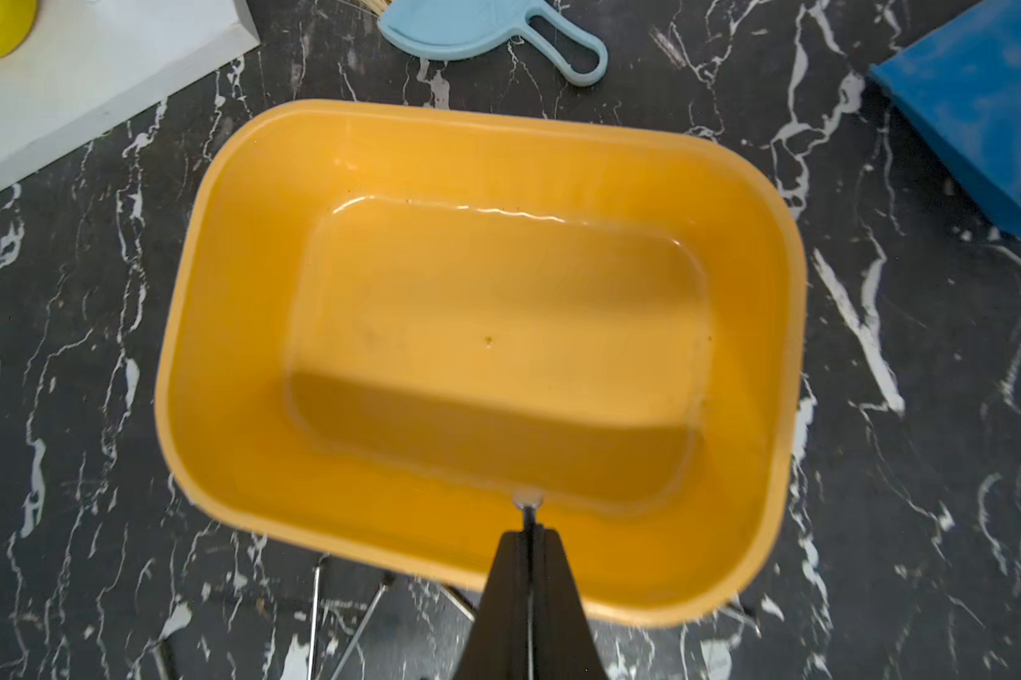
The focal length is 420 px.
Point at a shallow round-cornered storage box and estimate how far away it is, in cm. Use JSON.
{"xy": [484, 312], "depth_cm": 22.3}
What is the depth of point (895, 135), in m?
0.212
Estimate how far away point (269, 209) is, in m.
0.204
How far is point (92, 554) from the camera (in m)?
0.240
